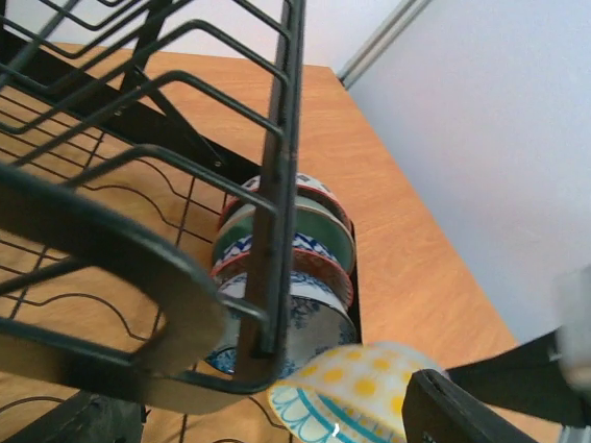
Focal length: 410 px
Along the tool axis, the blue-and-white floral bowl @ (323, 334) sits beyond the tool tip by 7.7 in.
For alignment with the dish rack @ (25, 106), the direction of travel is left.
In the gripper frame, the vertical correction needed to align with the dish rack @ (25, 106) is 1.2 in up.
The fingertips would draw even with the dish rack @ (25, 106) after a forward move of 11.2 in.
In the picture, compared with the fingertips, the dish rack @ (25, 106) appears higher.
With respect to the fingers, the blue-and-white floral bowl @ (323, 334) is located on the right.
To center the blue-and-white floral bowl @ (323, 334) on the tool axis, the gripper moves 1.5 in right and 5.3 in down.
